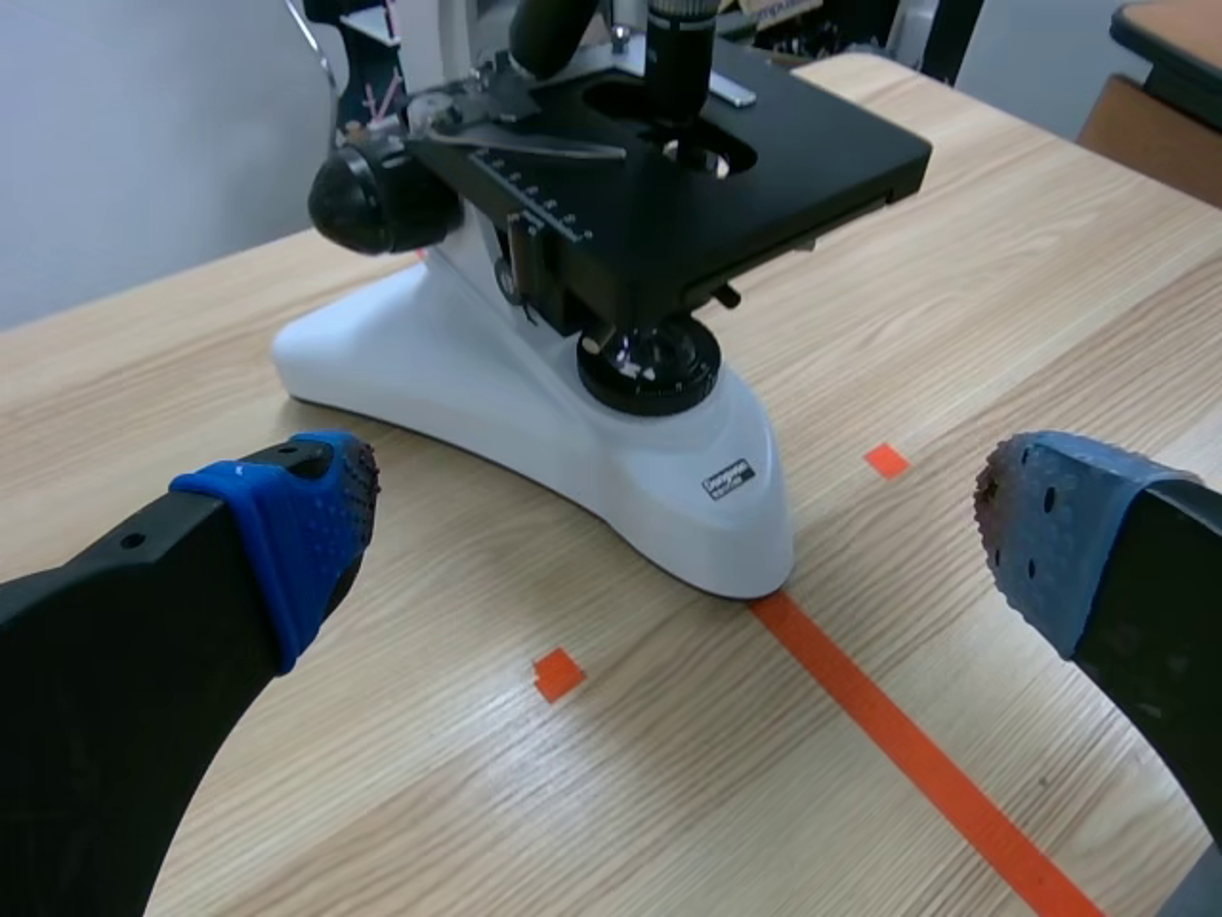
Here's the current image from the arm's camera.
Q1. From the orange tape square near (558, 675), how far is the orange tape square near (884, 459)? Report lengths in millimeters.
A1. Roughly 217mm

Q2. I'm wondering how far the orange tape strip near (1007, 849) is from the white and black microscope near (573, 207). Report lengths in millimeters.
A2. Roughly 287mm

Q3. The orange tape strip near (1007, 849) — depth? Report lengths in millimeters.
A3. Roughly 288mm

